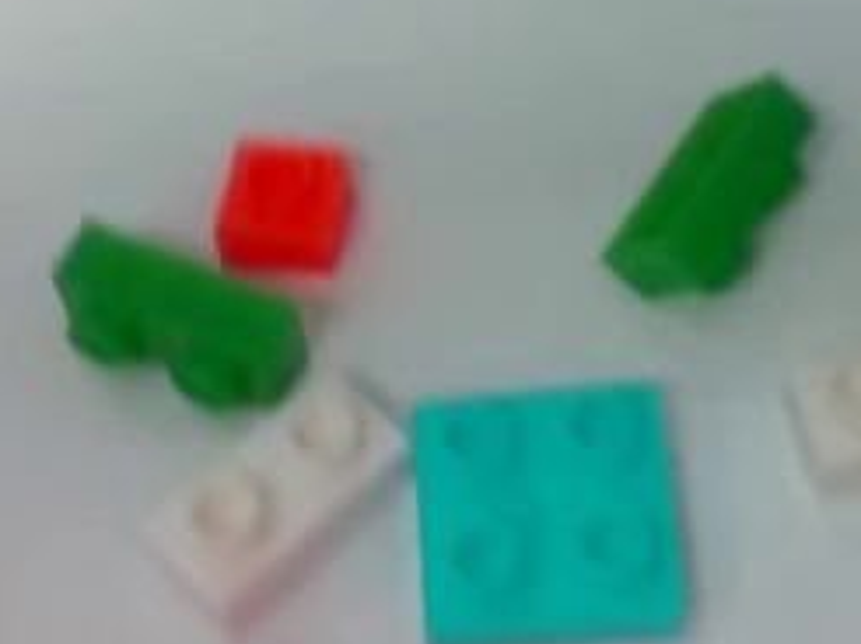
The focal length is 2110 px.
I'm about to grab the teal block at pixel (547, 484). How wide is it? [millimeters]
Roughly 31mm.
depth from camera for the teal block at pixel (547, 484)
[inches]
About 10.3in.
